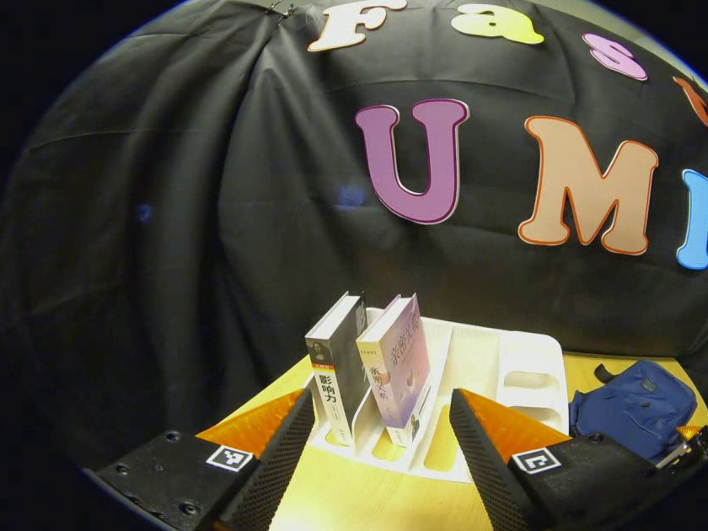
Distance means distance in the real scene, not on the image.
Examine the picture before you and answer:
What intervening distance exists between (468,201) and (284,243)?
43.8 cm

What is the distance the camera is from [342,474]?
0.926 ft

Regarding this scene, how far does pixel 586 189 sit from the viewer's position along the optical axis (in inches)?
14.07

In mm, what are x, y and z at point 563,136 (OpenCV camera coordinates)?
(379, -291, 340)

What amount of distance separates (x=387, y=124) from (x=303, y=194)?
0.27 m

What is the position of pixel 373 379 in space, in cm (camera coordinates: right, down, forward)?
(2.0, 15.2, 29.2)

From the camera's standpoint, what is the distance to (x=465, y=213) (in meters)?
0.50

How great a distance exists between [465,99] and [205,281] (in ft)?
2.45

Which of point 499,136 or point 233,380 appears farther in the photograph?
point 233,380

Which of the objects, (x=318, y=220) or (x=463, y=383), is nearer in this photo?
(x=463, y=383)

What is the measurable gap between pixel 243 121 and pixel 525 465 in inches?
30.12

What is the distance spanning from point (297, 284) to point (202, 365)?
380 mm

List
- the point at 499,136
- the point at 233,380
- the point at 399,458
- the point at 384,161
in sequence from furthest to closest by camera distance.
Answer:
1. the point at 233,380
2. the point at 384,161
3. the point at 499,136
4. the point at 399,458

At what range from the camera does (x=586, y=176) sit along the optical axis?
0.35m

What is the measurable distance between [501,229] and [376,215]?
0.27 metres

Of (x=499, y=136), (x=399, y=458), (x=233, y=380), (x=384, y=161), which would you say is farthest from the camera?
(x=233, y=380)

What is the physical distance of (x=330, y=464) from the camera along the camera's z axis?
301 millimetres

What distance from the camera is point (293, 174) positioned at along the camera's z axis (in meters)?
0.60

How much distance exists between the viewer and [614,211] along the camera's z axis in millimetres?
342

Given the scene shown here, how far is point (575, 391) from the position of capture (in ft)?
1.15

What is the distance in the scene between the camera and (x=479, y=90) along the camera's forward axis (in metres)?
0.38

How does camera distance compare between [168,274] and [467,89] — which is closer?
[467,89]

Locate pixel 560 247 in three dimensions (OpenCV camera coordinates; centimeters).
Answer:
(41.7, -5.1, 43.2)
